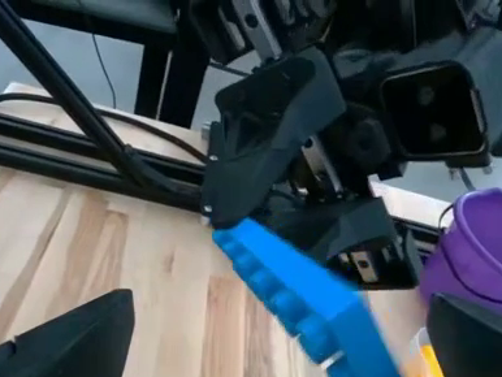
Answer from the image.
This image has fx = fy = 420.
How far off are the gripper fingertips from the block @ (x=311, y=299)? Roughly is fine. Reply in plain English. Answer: The distance from the fingertips to the block @ (x=311, y=299) is 0.02m.
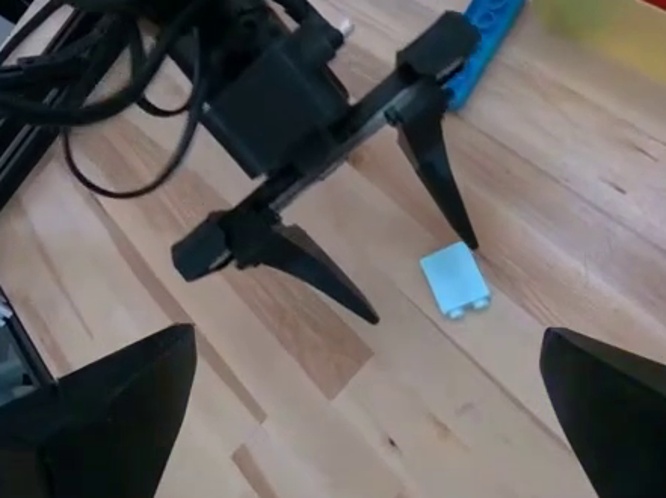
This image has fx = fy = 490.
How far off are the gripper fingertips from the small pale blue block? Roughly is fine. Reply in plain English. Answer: The distance from the fingertips to the small pale blue block is 0.22m.
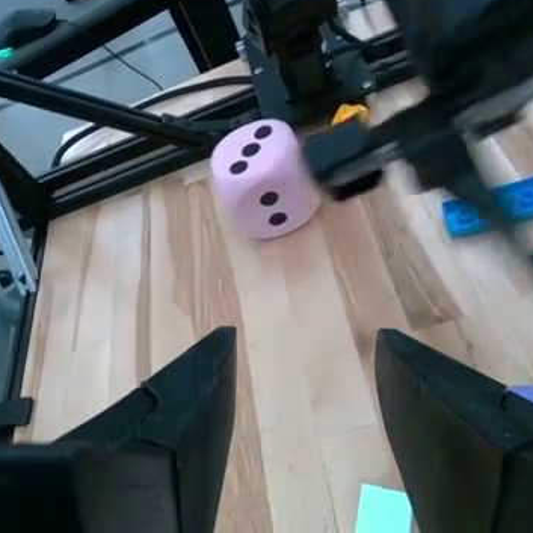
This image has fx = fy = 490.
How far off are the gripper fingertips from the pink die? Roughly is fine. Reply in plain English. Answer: The distance from the fingertips to the pink die is 0.32m.
